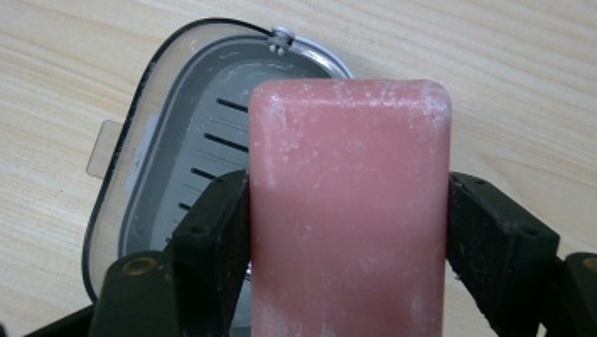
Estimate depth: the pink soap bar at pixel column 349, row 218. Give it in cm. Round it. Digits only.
8

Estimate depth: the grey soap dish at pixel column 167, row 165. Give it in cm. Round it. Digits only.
16

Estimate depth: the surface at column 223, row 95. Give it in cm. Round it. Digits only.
16

